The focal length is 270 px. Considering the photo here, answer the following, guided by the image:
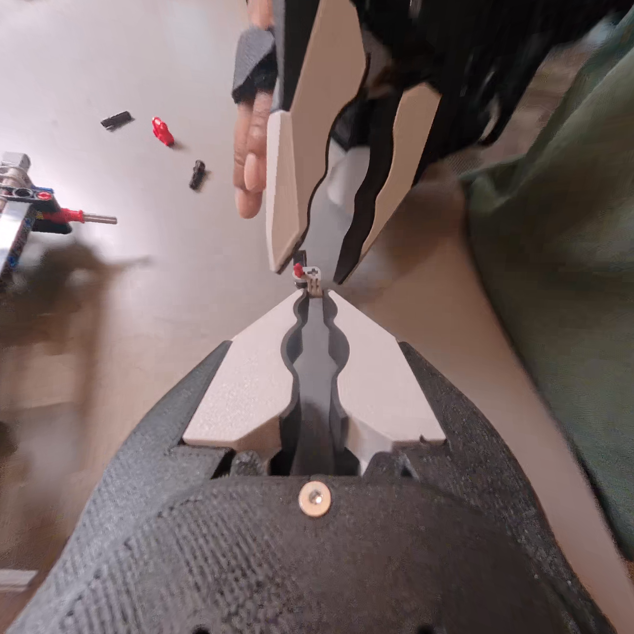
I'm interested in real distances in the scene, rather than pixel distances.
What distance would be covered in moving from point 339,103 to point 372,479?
12.8 centimetres

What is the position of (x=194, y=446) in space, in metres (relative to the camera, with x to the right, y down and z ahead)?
(-0.029, 0.031, 0.063)

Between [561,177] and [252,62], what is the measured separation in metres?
0.186

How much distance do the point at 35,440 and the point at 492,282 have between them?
281 millimetres

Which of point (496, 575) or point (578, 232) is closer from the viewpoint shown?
point (496, 575)

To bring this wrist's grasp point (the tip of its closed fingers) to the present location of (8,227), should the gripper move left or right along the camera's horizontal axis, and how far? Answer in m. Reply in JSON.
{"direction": "left", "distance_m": 0.143}

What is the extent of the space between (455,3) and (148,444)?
0.194 meters

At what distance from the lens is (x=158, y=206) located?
0.189m

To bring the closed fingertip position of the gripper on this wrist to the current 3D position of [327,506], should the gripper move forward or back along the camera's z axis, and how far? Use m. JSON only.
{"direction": "back", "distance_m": 0.103}

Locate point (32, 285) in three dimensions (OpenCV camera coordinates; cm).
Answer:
(-16.3, -1.8, 15.3)

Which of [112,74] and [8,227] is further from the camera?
[112,74]

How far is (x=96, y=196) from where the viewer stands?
0.184 metres

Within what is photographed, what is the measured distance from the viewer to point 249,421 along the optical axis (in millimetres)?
68

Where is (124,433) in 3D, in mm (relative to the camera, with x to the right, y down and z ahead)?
(-95, 58, 132)

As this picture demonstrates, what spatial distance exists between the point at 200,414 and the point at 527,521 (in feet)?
0.244

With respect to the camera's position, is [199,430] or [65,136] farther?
[65,136]

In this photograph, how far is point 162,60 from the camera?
0.255 m

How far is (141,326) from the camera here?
6.06 inches

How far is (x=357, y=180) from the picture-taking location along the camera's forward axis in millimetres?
154

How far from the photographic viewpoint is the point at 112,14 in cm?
27.2

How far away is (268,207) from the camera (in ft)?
0.392

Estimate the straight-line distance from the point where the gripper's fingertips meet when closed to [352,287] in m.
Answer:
0.045

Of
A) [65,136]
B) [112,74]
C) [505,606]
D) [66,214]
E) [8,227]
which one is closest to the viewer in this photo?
[505,606]

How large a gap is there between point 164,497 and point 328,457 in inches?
4.11

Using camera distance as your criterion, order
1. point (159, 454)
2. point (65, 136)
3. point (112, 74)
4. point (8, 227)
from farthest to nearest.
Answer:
point (112, 74) → point (65, 136) → point (8, 227) → point (159, 454)

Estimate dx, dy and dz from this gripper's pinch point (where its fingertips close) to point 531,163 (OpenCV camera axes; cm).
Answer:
(16.8, -10.5, 5.5)

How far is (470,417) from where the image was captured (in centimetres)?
7.0
